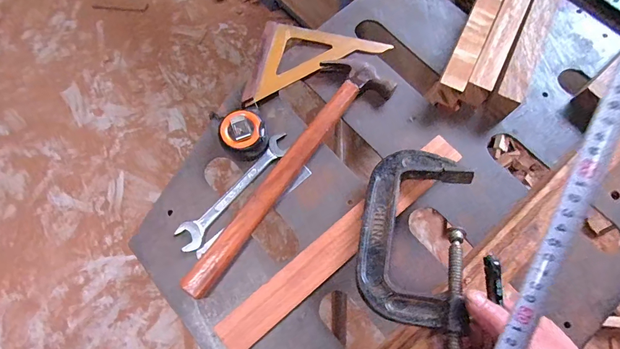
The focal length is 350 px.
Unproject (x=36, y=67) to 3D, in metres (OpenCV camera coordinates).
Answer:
(-1.106, -0.431, 1.418)

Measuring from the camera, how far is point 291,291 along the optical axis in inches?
15.17

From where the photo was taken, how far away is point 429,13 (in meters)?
0.523

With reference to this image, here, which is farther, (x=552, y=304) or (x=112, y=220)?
(x=112, y=220)

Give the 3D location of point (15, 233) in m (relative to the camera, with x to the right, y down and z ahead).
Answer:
(-1.028, 0.206, 1.226)

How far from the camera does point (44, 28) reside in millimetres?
1504

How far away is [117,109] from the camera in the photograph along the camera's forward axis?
1373 millimetres

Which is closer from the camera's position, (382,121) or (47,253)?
(382,121)

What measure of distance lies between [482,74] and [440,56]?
2.88 inches

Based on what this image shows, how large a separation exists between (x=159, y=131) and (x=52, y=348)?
796 mm

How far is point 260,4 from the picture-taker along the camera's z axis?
1.524m

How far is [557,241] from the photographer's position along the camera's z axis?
8.66 inches

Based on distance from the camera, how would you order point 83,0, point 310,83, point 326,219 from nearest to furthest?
point 326,219
point 310,83
point 83,0

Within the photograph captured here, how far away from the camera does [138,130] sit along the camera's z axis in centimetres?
134.7

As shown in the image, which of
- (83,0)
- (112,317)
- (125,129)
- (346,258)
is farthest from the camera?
(83,0)

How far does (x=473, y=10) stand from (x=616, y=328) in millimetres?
1131

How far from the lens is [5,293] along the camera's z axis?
3.804 feet

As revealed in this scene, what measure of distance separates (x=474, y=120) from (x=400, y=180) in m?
0.143

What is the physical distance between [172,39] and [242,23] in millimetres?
302

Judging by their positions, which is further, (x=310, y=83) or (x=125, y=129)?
(x=125, y=129)

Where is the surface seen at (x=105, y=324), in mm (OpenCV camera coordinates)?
(-667, 489, 1144)

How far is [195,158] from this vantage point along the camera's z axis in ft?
1.495

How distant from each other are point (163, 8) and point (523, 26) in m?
1.472
